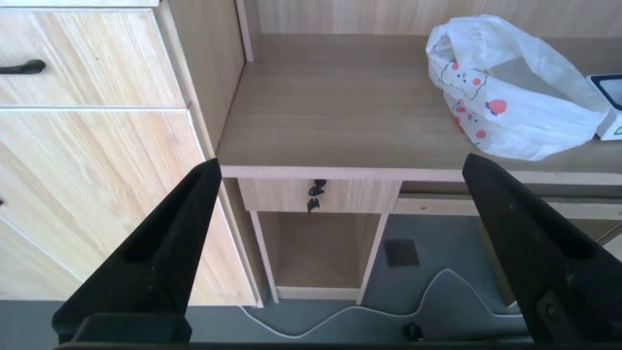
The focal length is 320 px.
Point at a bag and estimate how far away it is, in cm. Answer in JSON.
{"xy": [514, 87], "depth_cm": 49.4}
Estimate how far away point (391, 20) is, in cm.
78.1
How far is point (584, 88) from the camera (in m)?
0.556
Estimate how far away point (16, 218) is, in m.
0.649
